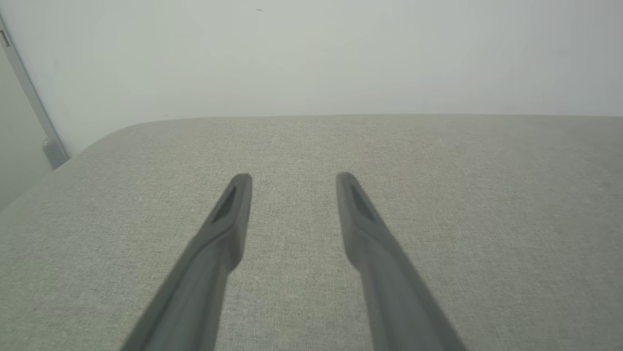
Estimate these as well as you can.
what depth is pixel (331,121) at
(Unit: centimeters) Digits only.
48
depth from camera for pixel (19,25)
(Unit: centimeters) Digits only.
61
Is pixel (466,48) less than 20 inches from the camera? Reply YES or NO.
NO
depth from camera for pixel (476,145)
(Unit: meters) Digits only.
0.38
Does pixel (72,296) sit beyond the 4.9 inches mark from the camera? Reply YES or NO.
YES
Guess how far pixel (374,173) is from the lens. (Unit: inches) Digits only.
13
